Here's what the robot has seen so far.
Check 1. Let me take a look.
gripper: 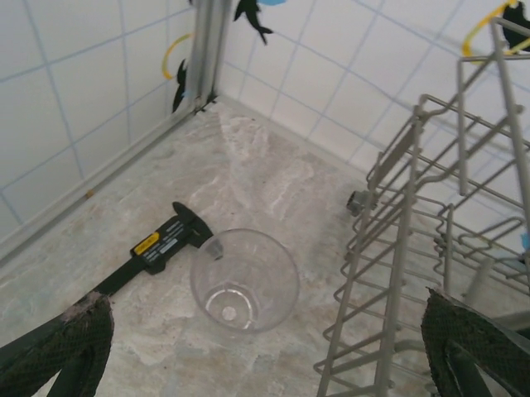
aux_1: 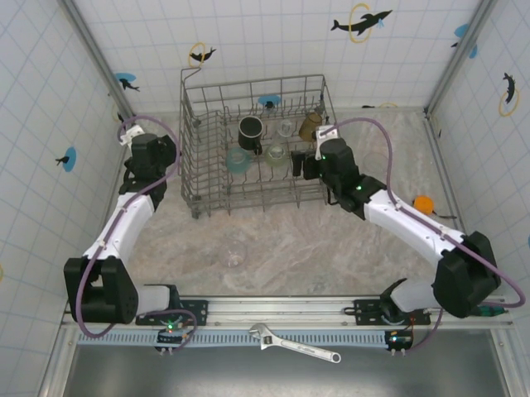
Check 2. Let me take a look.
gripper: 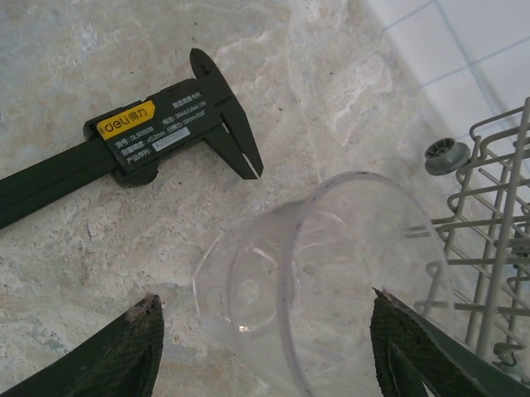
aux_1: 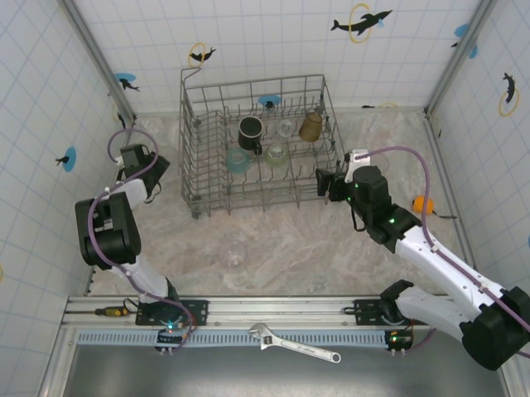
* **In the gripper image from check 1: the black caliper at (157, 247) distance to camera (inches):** 12.5
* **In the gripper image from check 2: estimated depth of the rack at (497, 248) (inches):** 6.9
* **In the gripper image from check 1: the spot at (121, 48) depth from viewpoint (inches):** 13.7
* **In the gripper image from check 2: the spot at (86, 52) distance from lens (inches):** 6.2
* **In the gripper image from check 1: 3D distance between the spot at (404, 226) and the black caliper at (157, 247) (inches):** 8.9
